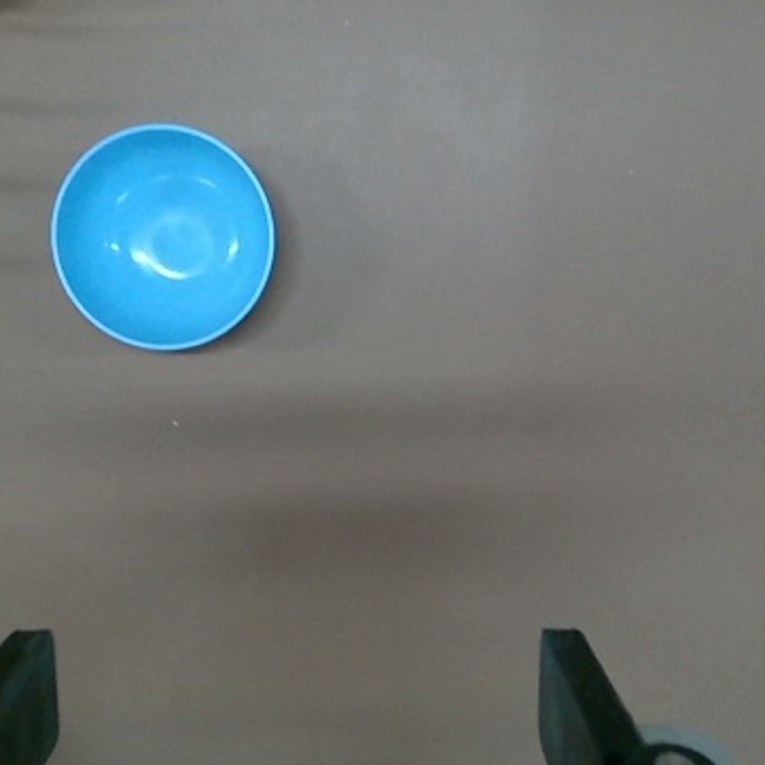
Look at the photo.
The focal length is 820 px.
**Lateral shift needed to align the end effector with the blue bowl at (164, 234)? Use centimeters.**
11.4 centimetres left, approximately.

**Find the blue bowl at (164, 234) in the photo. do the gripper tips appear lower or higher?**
The gripper tips are lower in the photo.

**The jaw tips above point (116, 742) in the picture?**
Yes.

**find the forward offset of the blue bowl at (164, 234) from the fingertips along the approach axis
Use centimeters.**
Estimated 38.4 centimetres.

